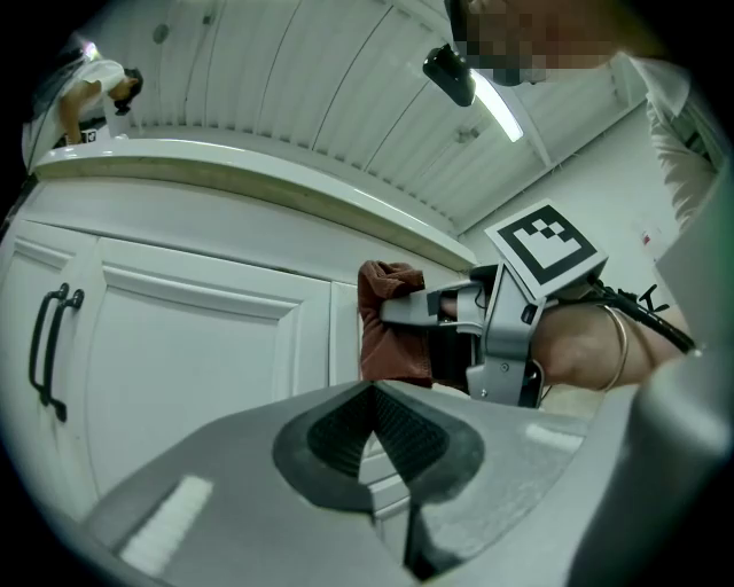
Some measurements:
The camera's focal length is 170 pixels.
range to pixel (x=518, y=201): 195 cm
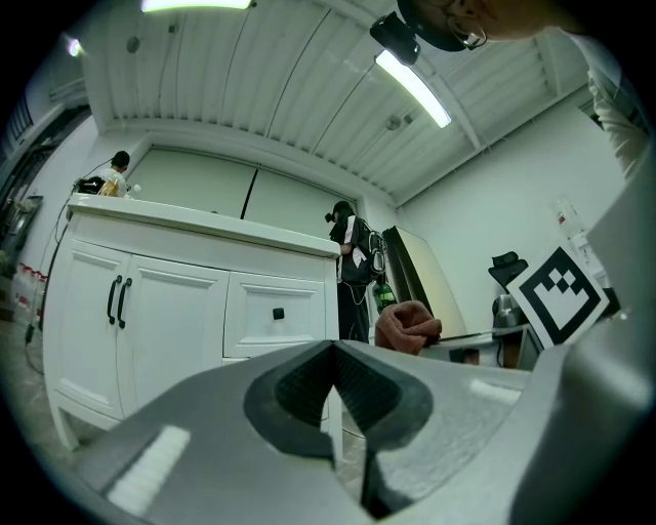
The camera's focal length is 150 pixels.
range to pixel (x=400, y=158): 208 cm
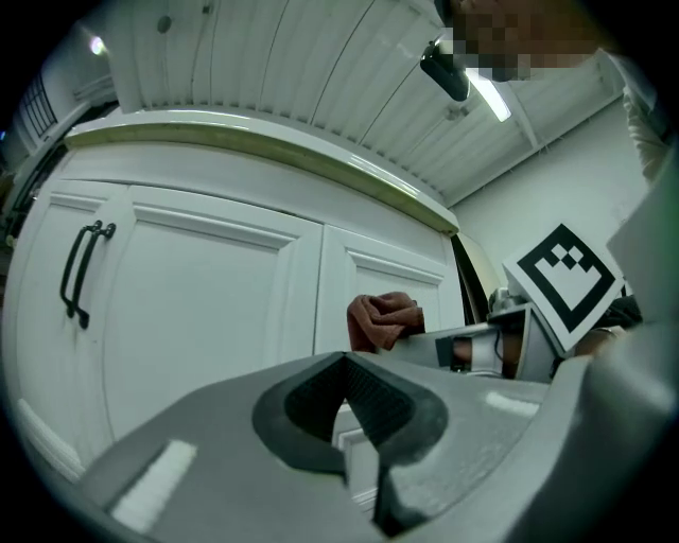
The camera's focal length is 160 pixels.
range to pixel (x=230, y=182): 17 cm
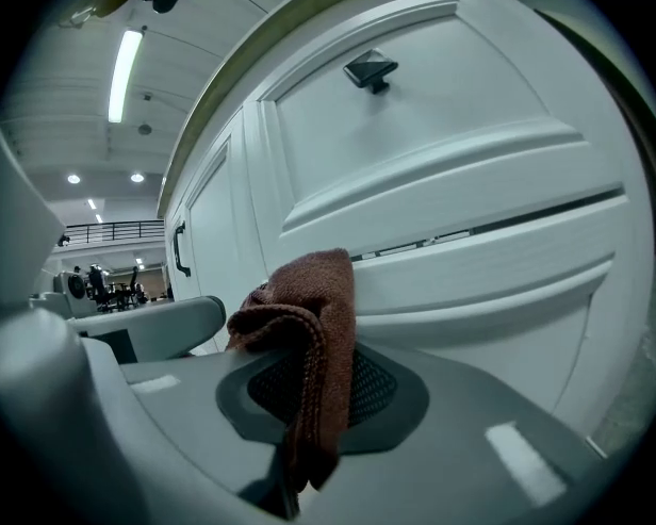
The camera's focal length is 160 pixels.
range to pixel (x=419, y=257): 8 cm
